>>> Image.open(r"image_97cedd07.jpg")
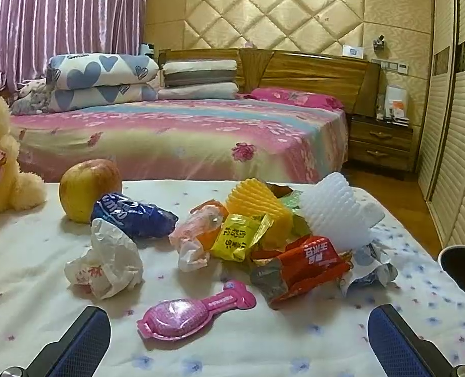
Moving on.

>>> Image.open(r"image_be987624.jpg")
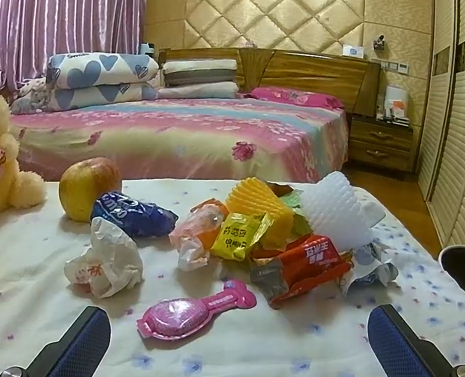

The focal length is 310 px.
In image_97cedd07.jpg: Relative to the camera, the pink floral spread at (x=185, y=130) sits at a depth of 0.93 m.
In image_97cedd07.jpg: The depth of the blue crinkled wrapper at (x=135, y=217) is 0.34 m.
